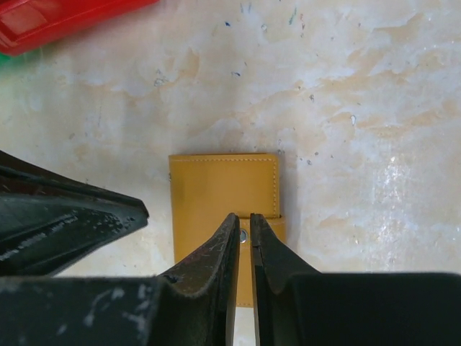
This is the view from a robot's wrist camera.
From the hand's current position, the red bin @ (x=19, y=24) is to the left.
Along the tool axis, the red bin sits beyond the tool tip by 12.3 centimetres.
